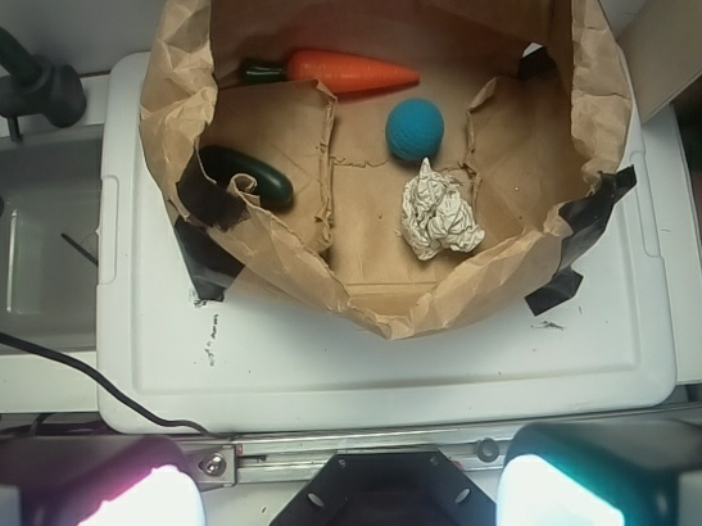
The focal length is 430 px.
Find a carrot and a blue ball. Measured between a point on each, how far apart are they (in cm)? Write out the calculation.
Carrot: at (349, 72), depth ≈ 29.5 cm
Blue ball: at (416, 127), depth ≈ 27.5 cm
Offset in the image plane ≈ 6.5 cm
Depth offset = 29.5 - 27.5 = 2.0 cm
Straight-line distance = √(offset in the image plane² + depth offset²) = √(6.5² + 2.0²) = 6.8 cm
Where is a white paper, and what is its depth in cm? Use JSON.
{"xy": [439, 214], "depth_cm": 26.7}
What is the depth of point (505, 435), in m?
0.282
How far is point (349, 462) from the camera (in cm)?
26.1
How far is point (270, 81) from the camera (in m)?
0.297
